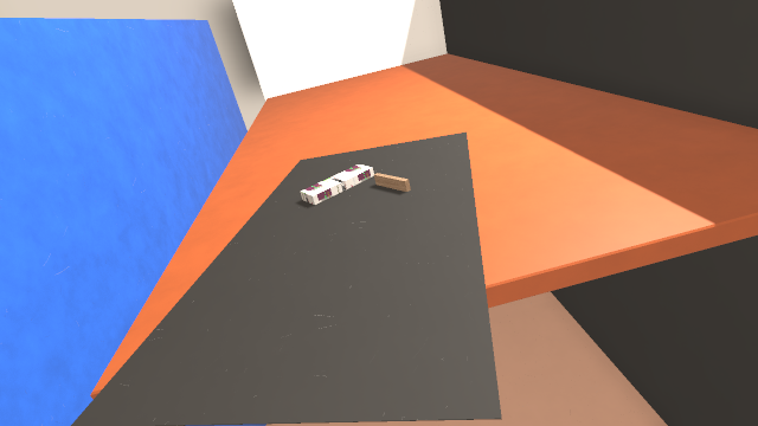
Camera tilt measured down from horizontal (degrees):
25
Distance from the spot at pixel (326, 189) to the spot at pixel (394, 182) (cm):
12
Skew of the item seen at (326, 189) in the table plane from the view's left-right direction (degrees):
39
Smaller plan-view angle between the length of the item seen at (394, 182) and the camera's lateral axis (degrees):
49
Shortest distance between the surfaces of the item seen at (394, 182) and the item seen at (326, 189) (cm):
4
